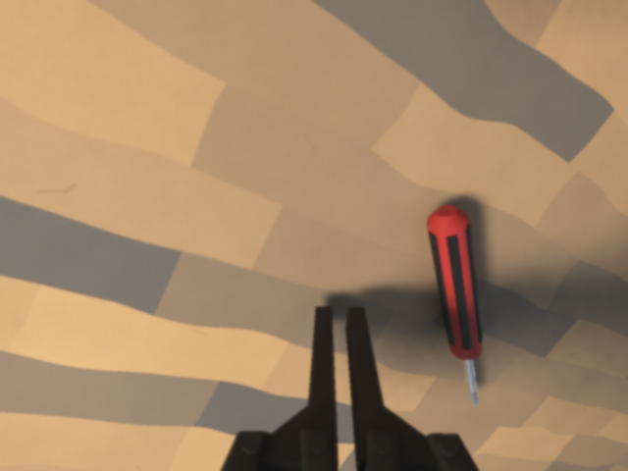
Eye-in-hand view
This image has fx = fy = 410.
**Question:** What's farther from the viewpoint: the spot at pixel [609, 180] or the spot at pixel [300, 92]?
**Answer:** spot at pixel [609, 180]

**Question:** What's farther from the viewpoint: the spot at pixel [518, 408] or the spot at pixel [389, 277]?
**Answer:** spot at pixel [518, 408]

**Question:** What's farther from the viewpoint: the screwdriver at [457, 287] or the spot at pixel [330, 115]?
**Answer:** screwdriver at [457, 287]

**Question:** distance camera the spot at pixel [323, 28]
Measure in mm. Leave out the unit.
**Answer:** 97

